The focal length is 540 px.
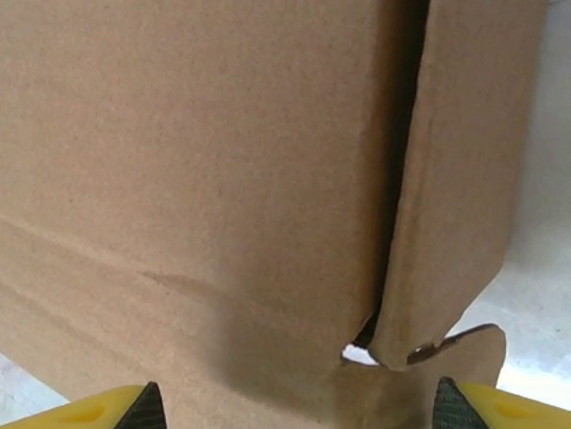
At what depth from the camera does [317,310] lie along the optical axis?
0.261 ft

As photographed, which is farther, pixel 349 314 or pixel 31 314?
pixel 31 314

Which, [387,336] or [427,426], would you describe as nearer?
[387,336]

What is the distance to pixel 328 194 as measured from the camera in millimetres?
73

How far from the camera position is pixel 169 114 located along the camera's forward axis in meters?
0.09

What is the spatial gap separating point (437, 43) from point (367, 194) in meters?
0.02

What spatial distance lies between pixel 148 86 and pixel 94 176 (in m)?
0.03

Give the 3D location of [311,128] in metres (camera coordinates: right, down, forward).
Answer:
(0.004, -0.012, 0.072)

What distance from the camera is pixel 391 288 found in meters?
0.08

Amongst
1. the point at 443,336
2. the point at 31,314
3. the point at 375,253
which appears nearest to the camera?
the point at 375,253

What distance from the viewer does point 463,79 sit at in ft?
0.25

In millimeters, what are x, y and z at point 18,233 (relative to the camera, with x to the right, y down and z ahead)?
(-67, 5, 136)

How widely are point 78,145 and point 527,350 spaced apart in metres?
0.11

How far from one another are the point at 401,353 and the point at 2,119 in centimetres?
10.3

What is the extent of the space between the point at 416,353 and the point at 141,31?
70 mm

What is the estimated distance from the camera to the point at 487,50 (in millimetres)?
82

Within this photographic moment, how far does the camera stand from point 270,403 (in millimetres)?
92

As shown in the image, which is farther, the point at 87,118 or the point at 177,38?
the point at 87,118

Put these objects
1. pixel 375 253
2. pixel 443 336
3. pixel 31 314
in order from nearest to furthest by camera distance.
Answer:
pixel 375 253
pixel 443 336
pixel 31 314

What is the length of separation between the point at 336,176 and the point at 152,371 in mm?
66

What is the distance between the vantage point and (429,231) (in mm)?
78

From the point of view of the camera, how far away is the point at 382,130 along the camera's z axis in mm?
69

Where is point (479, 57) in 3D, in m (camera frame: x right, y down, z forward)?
(0.029, -0.023, 0.079)
